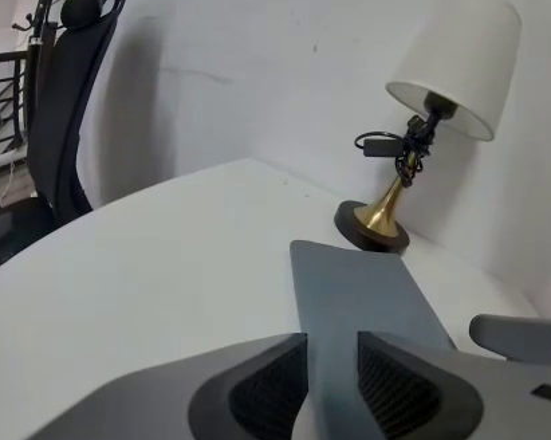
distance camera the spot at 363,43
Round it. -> About 29 cm
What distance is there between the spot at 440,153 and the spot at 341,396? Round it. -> About 41 cm
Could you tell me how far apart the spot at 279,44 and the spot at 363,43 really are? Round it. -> About 17 cm
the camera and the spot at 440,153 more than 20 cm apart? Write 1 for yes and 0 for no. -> 1
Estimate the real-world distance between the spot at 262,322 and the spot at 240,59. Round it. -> About 51 cm
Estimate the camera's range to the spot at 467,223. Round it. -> About 30 cm
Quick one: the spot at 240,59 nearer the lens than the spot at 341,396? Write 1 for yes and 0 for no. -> 0
